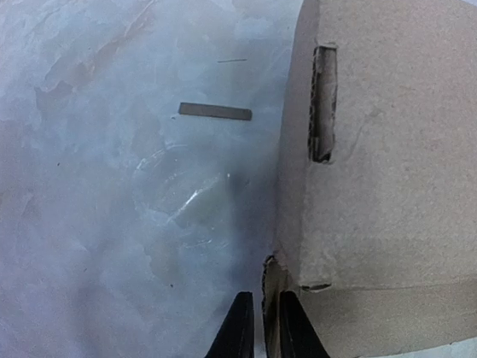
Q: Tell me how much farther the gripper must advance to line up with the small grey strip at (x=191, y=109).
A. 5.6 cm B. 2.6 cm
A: A.
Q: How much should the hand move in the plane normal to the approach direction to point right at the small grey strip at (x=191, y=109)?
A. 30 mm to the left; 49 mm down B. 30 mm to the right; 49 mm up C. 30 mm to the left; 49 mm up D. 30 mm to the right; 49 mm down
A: C.
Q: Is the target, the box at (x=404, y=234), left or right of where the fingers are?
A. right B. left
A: A.
